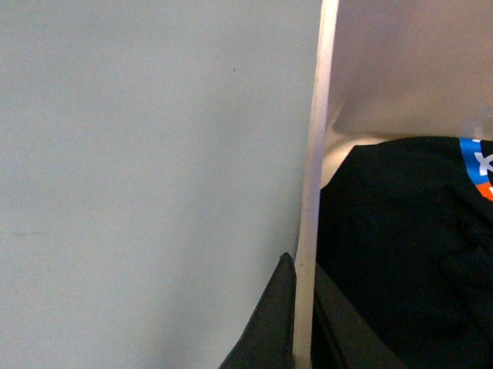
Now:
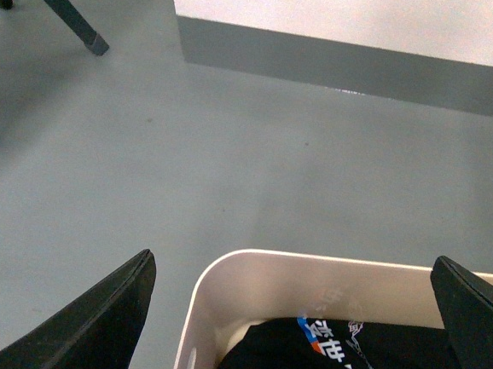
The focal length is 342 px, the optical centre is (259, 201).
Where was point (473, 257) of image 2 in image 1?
out of view
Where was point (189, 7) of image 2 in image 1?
out of view
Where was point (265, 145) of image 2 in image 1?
out of view
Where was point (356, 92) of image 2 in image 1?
out of view
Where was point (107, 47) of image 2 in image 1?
out of view
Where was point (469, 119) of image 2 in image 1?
out of view
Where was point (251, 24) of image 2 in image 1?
out of view
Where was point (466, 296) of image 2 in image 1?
on the gripper
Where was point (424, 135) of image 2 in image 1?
out of view
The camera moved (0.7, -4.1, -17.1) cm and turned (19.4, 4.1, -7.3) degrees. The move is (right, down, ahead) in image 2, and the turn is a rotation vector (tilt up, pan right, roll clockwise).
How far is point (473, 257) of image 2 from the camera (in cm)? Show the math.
In image 1: out of view, so can't triangulate
Depth ≈ 59.4 cm
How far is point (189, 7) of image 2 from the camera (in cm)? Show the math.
In image 1: out of view, so can't triangulate
Depth ≈ 77.3 cm
